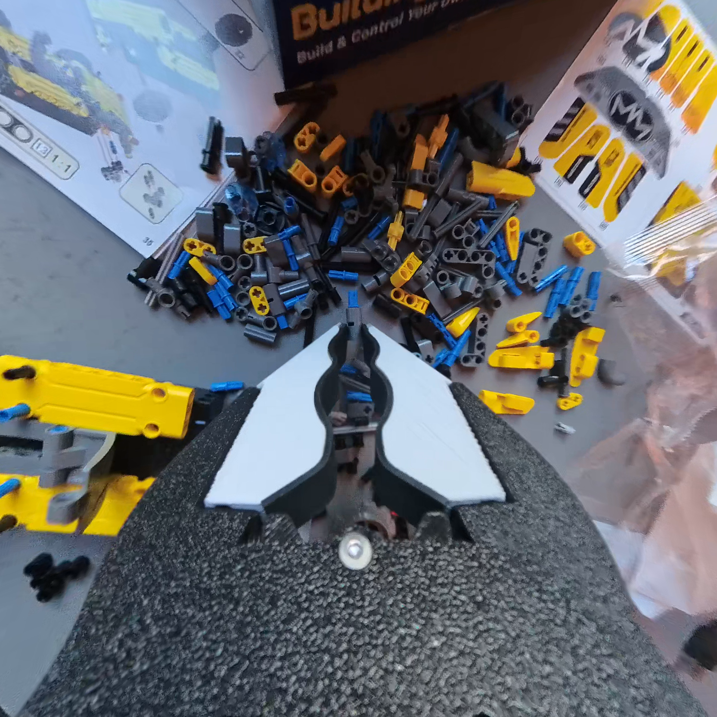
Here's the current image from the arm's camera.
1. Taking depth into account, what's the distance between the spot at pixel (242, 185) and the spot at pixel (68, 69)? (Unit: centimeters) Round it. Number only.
8
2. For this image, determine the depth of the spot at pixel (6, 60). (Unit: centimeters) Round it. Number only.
13
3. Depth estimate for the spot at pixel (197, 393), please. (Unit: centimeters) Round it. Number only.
15
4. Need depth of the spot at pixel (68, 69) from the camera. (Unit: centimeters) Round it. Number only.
13
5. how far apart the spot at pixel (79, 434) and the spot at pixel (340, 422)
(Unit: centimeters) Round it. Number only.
12
